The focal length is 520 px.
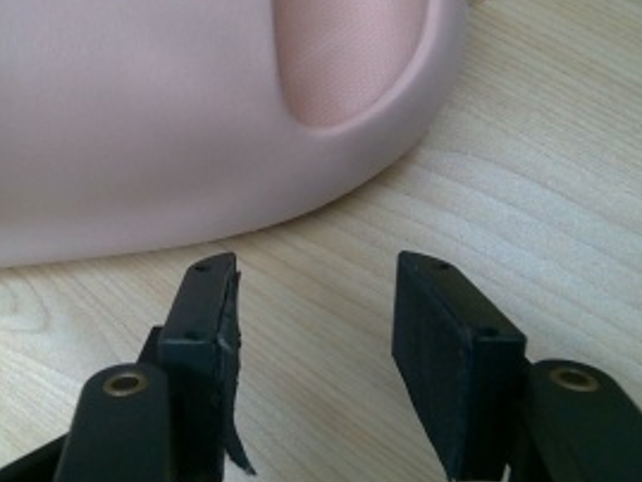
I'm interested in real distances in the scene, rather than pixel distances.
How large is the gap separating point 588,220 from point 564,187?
13 mm

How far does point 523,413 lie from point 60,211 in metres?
0.125

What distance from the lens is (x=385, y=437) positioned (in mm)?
157

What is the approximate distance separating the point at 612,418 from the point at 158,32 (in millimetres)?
119

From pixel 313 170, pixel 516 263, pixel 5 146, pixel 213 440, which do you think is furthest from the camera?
pixel 516 263

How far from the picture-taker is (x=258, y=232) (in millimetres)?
175

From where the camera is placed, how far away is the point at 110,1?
11.9cm

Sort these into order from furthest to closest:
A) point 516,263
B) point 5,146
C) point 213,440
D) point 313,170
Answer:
1. point 516,263
2. point 313,170
3. point 5,146
4. point 213,440

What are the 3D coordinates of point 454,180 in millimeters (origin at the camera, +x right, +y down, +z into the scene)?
(44, -20, 179)

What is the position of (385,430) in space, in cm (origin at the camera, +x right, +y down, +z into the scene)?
(1.9, 5.8, 15.8)

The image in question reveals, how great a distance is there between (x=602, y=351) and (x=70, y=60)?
6.64 inches

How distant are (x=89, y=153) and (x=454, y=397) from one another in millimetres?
103

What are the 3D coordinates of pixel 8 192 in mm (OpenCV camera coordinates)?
(-82, -13, 130)

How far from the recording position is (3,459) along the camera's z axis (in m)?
0.156

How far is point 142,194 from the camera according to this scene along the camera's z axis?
5.54 inches

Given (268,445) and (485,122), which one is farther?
(485,122)

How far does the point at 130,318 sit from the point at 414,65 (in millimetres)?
118

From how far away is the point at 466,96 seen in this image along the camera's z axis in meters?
0.188

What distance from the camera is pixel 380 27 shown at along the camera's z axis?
16.5 cm

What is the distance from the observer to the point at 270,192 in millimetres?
151

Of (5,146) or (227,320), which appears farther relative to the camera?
(5,146)

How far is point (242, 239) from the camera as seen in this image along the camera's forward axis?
0.174 m

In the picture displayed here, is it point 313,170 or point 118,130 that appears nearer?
point 118,130
